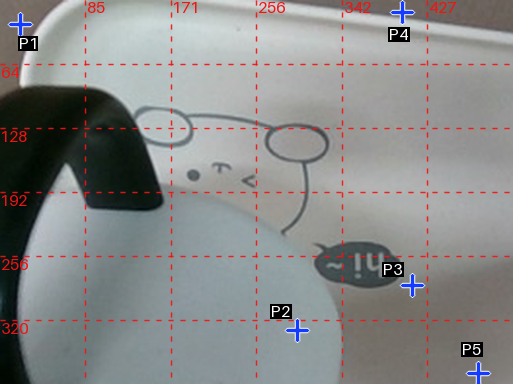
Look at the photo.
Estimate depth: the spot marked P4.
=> 22.3 centimetres.
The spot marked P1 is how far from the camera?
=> 23.8 centimetres.
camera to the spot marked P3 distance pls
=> 24.4 centimetres.
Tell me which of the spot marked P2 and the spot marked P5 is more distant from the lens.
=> The spot marked P5.
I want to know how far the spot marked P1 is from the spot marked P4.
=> 11.3 centimetres.
